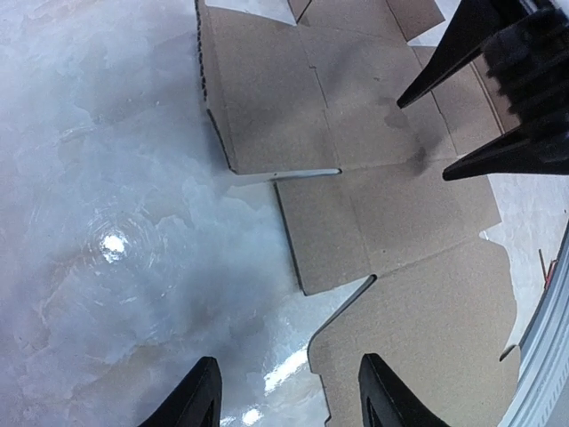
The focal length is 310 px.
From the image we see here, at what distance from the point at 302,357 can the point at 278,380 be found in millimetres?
16

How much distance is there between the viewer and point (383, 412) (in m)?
0.069

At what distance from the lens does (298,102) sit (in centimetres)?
16.5

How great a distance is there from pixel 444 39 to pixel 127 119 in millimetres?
161

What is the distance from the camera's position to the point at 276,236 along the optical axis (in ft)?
0.481

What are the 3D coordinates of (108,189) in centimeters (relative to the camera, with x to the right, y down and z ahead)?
(-7.7, -1.1, 12.2)

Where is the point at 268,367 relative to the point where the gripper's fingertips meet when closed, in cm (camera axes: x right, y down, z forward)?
(-0.9, 2.0, 3.8)

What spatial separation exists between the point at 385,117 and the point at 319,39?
0.067 meters

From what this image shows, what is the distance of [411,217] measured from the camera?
0.179 meters

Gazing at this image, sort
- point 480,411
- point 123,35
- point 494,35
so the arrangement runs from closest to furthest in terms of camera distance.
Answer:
point 494,35, point 123,35, point 480,411

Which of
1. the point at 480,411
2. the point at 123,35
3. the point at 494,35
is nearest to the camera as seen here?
the point at 494,35

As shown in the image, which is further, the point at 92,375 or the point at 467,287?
the point at 467,287

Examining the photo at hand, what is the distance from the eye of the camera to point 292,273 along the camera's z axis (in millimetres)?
146

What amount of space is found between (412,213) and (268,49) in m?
0.129

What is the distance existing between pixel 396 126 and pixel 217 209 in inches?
4.99

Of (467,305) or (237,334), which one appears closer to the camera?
(237,334)

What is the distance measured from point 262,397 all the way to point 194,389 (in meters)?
0.069

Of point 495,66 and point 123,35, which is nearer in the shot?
point 495,66

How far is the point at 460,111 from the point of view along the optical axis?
225 mm

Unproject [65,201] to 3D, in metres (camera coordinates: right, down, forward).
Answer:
(-0.096, -0.006, 0.114)

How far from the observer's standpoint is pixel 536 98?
0.099 meters

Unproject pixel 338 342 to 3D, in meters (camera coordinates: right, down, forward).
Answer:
(0.026, 0.064, 0.147)

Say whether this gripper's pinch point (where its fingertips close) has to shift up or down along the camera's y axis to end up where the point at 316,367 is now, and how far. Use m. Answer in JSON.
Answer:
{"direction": "down", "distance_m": 0.024}

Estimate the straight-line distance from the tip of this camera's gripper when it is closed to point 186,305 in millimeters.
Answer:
55

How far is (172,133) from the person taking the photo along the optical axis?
13.8 centimetres

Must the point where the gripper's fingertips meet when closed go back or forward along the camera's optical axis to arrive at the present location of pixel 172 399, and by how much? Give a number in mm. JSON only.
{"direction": "back", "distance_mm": 27}

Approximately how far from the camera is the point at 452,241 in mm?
190
